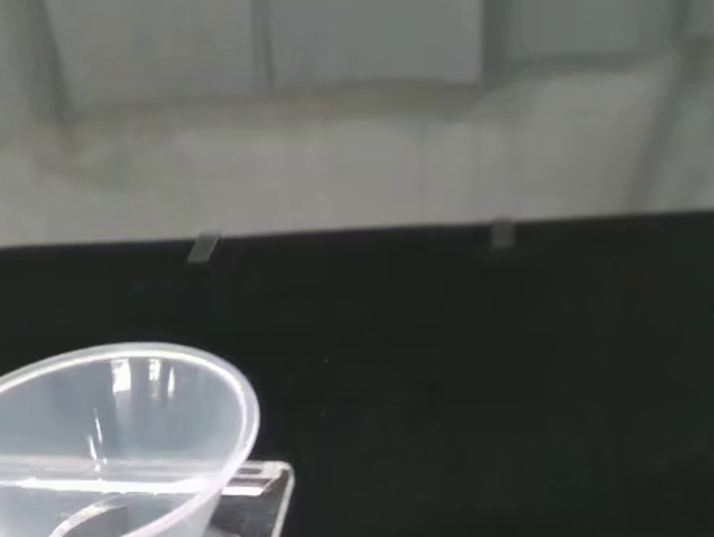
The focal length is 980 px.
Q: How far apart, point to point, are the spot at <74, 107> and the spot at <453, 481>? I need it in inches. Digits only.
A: 29.7
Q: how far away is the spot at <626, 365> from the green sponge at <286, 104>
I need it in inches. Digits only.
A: not in frame
